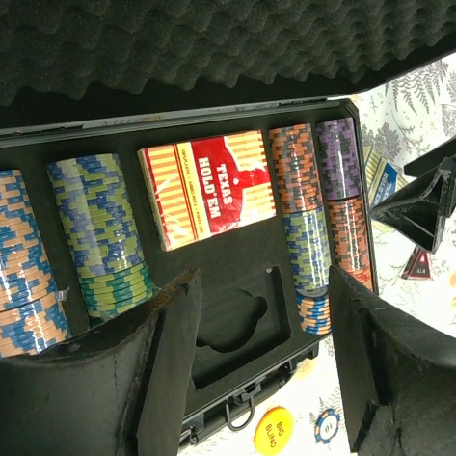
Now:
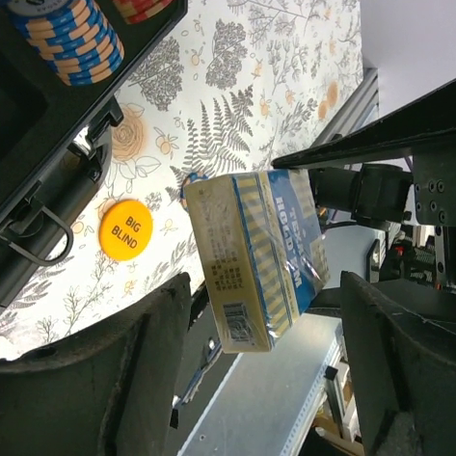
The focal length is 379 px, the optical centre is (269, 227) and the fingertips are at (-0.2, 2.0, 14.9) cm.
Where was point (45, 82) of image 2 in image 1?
[294, 325]
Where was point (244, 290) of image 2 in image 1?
out of view
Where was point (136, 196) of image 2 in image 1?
[290, 409]
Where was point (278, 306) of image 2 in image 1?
out of view
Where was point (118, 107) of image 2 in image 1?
[317, 349]
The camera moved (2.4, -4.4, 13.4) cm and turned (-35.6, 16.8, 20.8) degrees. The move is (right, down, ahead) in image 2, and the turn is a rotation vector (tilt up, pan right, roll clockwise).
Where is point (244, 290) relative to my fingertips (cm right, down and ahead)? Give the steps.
Match in image 1: out of view, so can't triangulate
Estimated depth ≈ 13.3 cm
Right of the camera = (x − centre x) × depth ÷ focal length = (244 − 269) × 13.3 ÷ 379 = -0.9 cm
Down from the camera = (y − centre y) × depth ÷ focal length = (290 − 227) × 13.3 ÷ 379 = 2.2 cm
Offset = (right, down, depth) − fingertips = (-0.9, 2.2, 13.3) − (-0.2, 2.0, 14.9) = (-0.7, 0.2, -1.6) cm
Between the fingers? maybe
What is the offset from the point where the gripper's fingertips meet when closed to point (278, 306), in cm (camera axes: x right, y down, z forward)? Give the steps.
Match in image 1: out of view, so can't triangulate
Estimated depth ≈ 14.3 cm
Right of the camera = (x − centre x) × depth ÷ focal length = (278 − 269) × 14.3 ÷ 379 = 0.3 cm
Down from the camera = (y − centre y) × depth ÷ focal length = (306 − 227) × 14.3 ÷ 379 = 3.0 cm
Offset = (right, down, depth) − fingertips = (0.3, 3.0, 14.3) − (-0.2, 2.0, 14.9) = (0.5, 1.0, -0.6) cm
Between the fingers? yes
